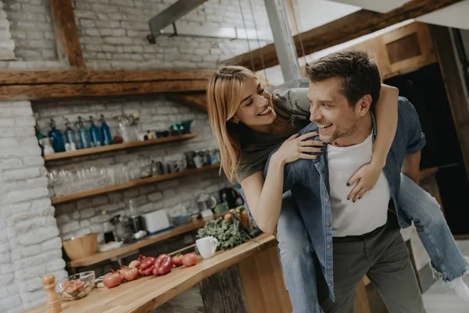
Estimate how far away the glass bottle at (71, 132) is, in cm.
458.2
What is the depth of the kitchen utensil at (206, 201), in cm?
565.2
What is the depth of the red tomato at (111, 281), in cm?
239.1
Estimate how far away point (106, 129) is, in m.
4.867
